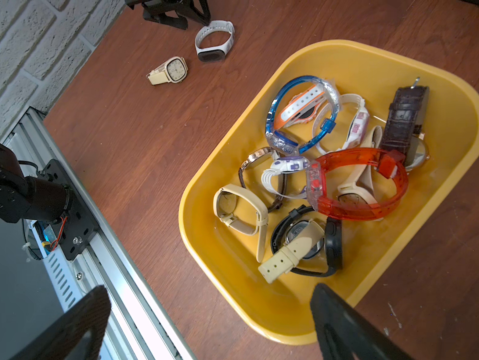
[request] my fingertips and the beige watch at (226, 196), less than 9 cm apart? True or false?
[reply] false
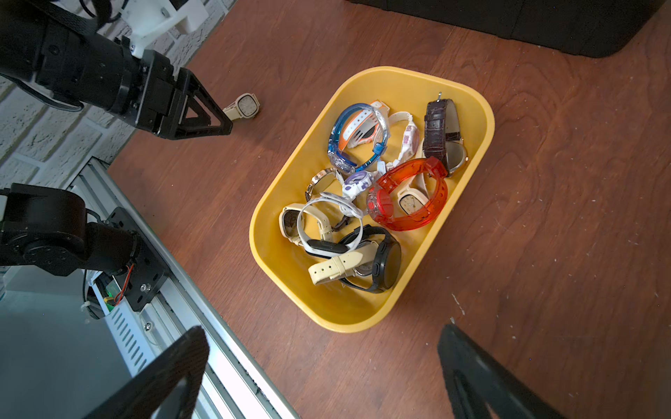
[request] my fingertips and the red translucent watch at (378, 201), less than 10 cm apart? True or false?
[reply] false
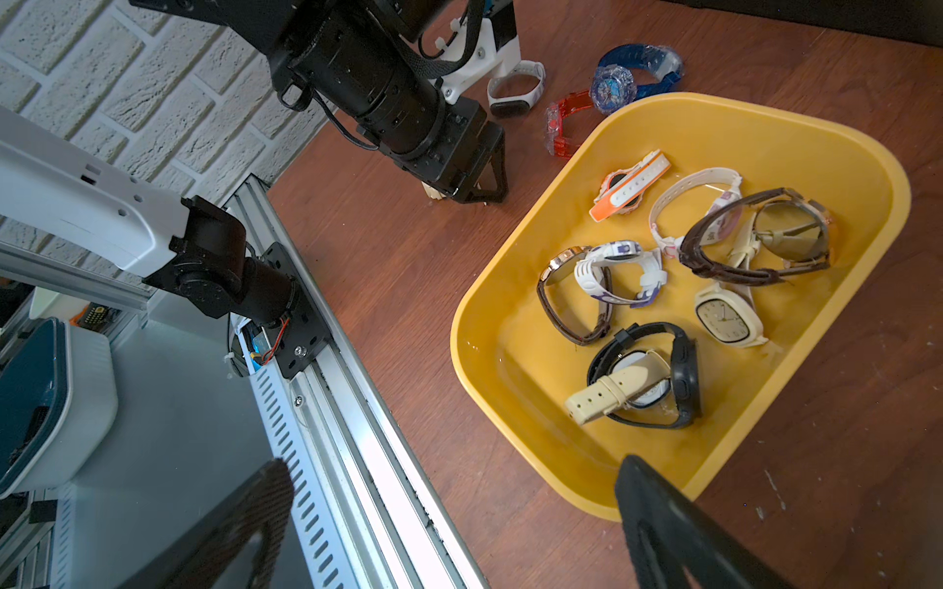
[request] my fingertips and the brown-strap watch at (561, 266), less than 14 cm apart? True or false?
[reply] false
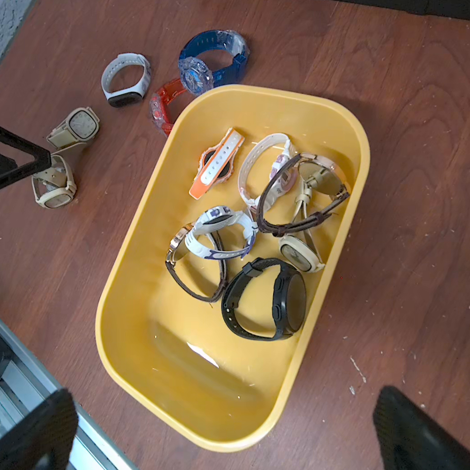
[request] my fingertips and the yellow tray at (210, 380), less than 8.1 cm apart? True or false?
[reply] false
